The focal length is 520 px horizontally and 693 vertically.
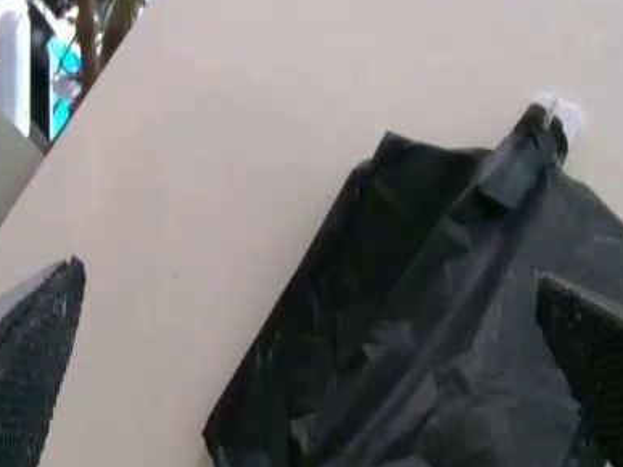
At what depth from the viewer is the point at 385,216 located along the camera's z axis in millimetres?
551

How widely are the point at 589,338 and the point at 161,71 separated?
704mm

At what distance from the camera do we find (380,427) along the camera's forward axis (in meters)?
0.459

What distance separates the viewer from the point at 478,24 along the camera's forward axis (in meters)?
0.646

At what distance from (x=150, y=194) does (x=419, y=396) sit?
39.5 centimetres

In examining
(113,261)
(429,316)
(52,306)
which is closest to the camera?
(52,306)

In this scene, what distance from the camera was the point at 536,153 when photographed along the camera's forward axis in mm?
539

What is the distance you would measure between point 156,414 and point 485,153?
0.407 metres

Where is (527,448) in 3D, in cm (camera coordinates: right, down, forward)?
(14.8, 11.2, 38.0)

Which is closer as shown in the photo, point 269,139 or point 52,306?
point 52,306

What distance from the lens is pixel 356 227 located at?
1.818 ft

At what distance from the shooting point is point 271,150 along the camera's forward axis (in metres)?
0.651

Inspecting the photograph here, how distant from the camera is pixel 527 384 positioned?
0.414 metres

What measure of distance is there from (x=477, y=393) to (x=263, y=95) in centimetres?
39.2

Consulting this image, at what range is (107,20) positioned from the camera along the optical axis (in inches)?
48.07

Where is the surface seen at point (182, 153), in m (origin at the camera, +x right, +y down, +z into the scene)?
(-0.170, -0.078, 0.678)

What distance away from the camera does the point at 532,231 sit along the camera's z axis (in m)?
0.500

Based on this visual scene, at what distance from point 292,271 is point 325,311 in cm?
6.4

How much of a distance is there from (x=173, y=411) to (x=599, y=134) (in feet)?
1.617

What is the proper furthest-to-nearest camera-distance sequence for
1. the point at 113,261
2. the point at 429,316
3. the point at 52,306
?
1. the point at 113,261
2. the point at 429,316
3. the point at 52,306

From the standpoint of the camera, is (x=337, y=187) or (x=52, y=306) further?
(x=337, y=187)

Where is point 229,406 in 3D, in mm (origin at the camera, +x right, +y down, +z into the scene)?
(-85, 133, 526)

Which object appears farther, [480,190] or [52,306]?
[480,190]
